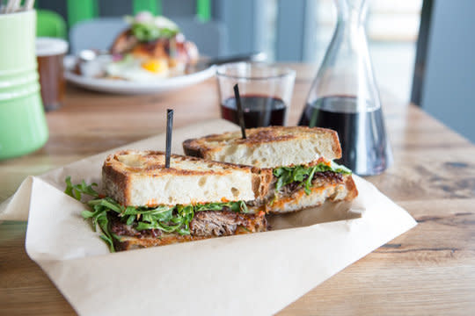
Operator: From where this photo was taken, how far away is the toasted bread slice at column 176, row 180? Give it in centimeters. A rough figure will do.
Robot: 45 cm
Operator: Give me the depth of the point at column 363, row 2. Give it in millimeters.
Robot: 508 mm
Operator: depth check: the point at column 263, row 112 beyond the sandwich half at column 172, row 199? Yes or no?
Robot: Yes
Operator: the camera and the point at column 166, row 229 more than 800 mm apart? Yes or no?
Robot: No
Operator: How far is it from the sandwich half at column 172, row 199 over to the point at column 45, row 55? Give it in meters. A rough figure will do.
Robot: 0.29 m
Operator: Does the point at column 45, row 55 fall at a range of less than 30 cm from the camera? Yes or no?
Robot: No
